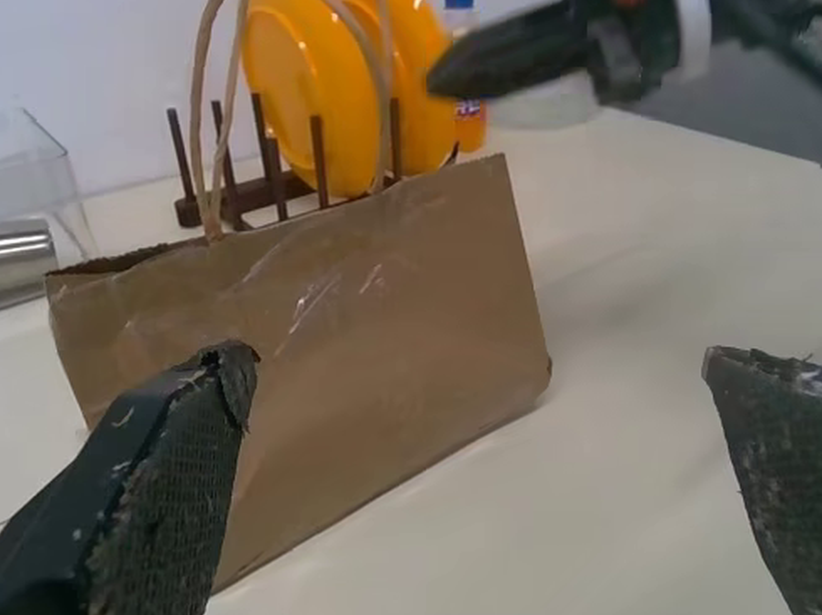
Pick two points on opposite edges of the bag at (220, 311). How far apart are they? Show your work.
Actual span ≈ 18.4 cm
Opposite edges: (76, 396), (481, 159)
Apparent span = √((481 − 76)² + (396 − 159)²) = 469 px
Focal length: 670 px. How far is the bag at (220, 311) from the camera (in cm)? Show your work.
Distance from the camera = focal length × actual span ÷ apparent span = 670 × 18.4 ÷ 469 = 26.3 cm
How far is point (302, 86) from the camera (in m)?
0.503
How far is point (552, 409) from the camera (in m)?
0.347
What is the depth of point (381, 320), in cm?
28.4
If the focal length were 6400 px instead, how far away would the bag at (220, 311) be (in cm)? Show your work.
Distance from the camera = focal length × actual span ÷ apparent span = 6400 × 18.4 ÷ 469 = 251.1 cm
